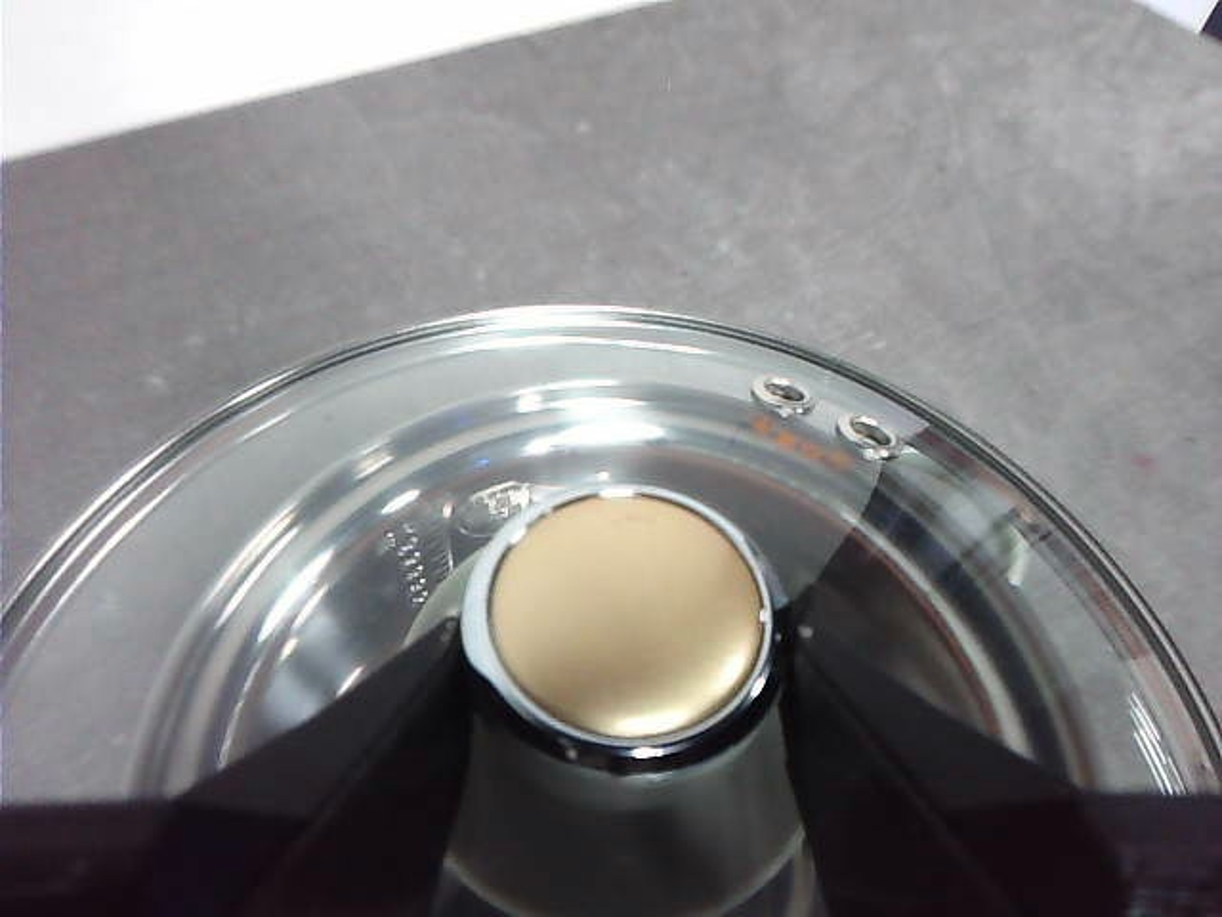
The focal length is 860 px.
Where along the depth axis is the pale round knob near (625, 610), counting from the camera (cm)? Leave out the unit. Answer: 11.0
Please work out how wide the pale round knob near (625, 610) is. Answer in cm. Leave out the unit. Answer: 3.5
